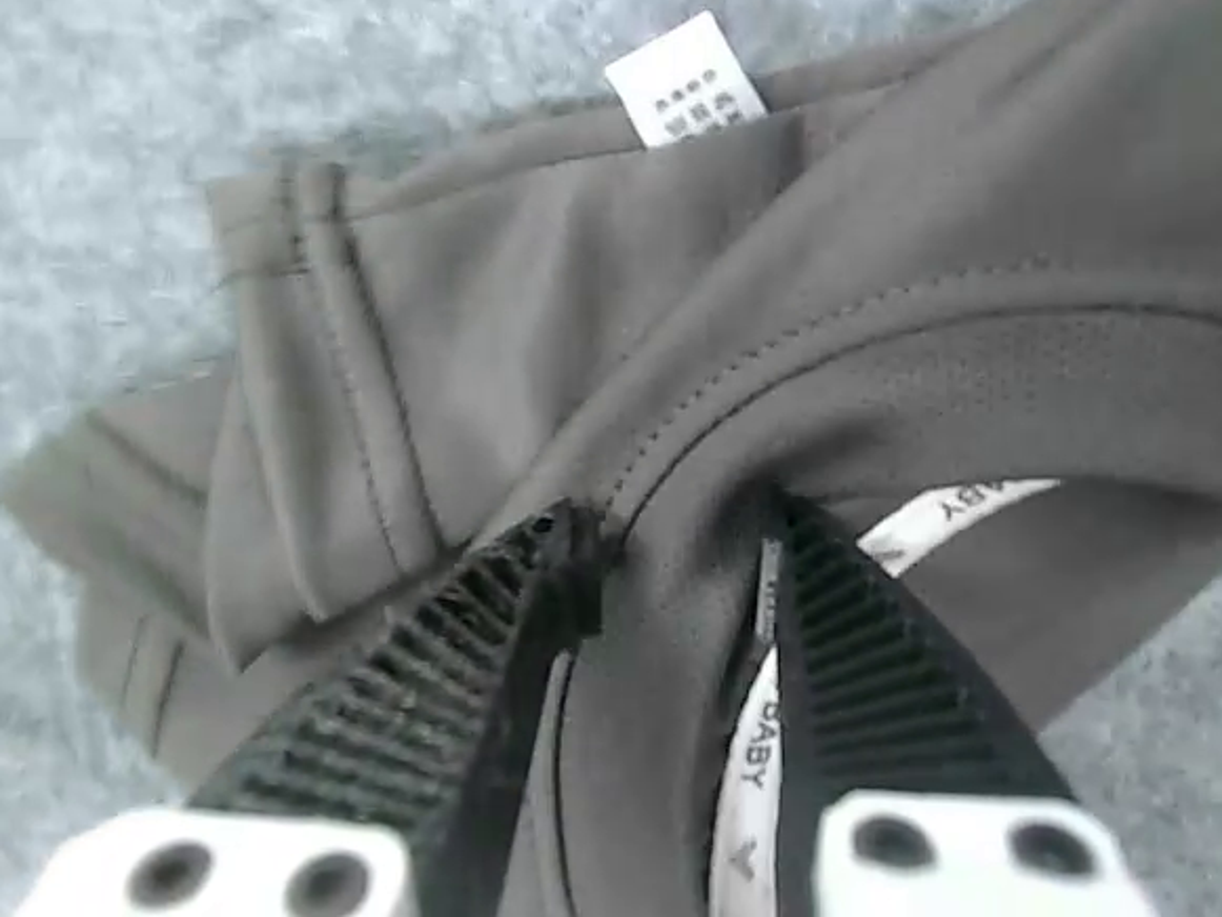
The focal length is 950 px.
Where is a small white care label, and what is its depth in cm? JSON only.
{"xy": [684, 83], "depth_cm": 13.1}
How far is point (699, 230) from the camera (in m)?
0.14
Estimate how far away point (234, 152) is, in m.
0.15
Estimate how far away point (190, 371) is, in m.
0.17
